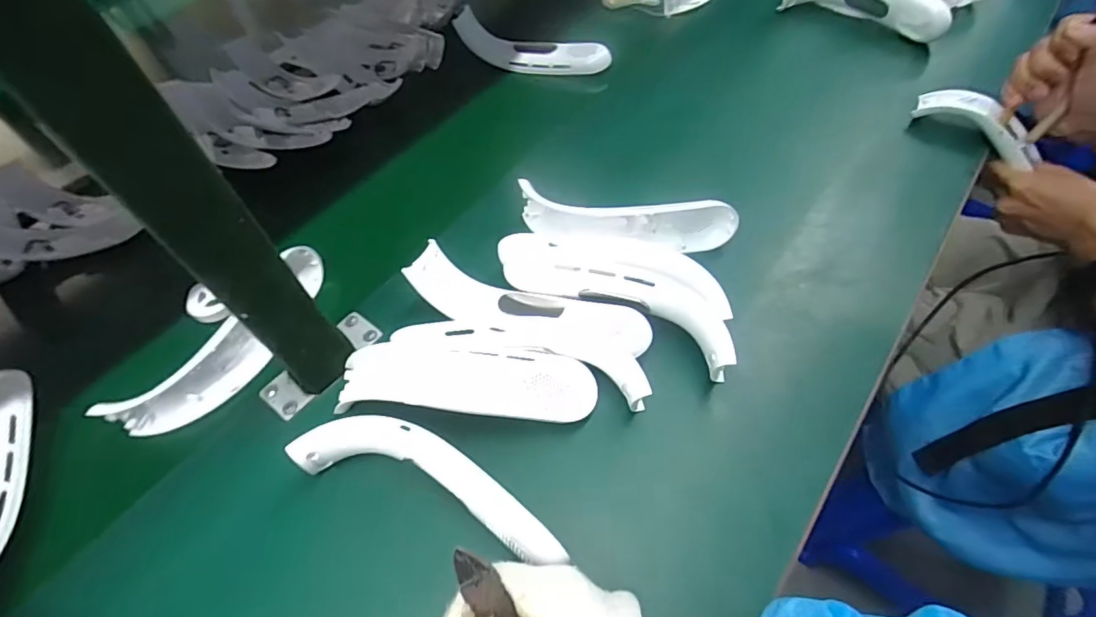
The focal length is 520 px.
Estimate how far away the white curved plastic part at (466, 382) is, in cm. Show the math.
Opposite edges: (344, 376), (598, 389)
Real size ≈ 19.4 cm
Apparent size = √((598 - 344)² + (389 - 376)²) = 254 px
Distance from the camera = focal length × real size / apparent size = 520 × 19.4 / 254 = 39.7 cm
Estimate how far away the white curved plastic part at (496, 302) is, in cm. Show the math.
Opposite edges: (405, 267), (646, 350)
Real size ≈ 20.7 cm
Apparent size = √((646 - 405)² + (350 - 267)²) = 255 px
Distance from the camera = focal length × real size / apparent size = 520 × 20.7 / 255 = 42.2 cm
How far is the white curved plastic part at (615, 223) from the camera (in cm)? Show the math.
Opposite edges: (523, 208), (736, 233)
Real size ≈ 19.7 cm
Apparent size = √((736 - 523)² + (233 - 208)²) = 214 px
Distance from the camera = focal length × real size / apparent size = 520 × 19.7 / 214 = 47.9 cm
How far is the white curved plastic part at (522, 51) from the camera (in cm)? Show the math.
Opposite edges: (452, 21), (608, 67)
Real size ≈ 20.9 cm
Apparent size = √((608 - 452)² + (67 - 21)²) = 163 px
Distance from the camera = focal length × real size / apparent size = 520 × 20.9 / 163 = 66.7 cm
